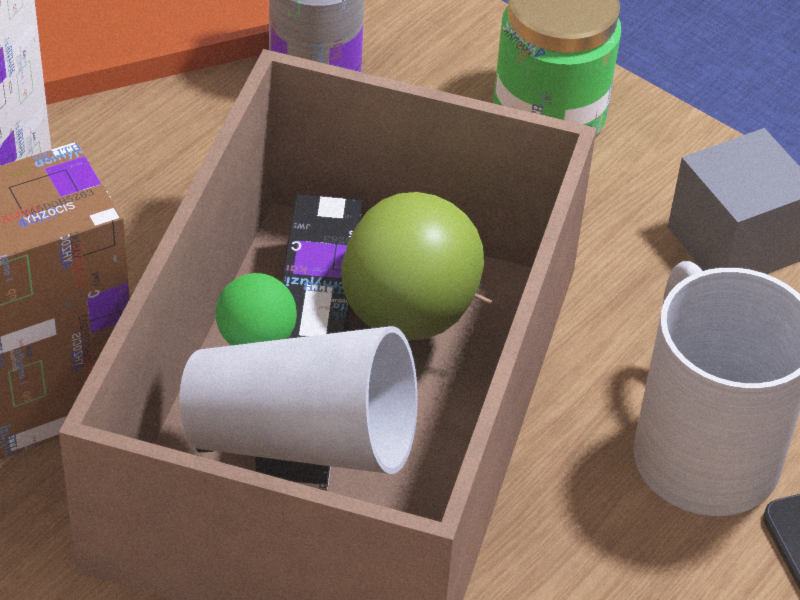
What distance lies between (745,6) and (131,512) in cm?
169.8

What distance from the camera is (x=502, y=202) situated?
1210 mm

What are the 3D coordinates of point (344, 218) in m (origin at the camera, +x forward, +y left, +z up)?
(1.203, 0.033, 0.048)

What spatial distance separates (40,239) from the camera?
1029 mm

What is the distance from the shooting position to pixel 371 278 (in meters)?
1.119

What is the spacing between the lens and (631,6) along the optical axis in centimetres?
254.4

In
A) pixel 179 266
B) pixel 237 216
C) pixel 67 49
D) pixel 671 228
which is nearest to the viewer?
pixel 179 266

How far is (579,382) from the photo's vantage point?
1.187 metres

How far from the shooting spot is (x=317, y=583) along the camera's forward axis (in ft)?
3.355

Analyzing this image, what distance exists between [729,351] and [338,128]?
0.264m

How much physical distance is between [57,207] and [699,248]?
16.23 inches

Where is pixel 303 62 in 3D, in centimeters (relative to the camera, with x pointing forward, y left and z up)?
(118.3, 5.6, 13.8)

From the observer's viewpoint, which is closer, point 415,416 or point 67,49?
point 415,416

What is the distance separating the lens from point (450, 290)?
1.120 metres

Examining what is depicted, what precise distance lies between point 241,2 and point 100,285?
1.262 ft

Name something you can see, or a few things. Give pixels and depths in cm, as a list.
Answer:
- jar (558, 58): 125.7 cm
- ball (255, 310): 105.8 cm

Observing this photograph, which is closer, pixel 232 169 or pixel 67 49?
pixel 232 169

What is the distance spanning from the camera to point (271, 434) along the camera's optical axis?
3.354 ft
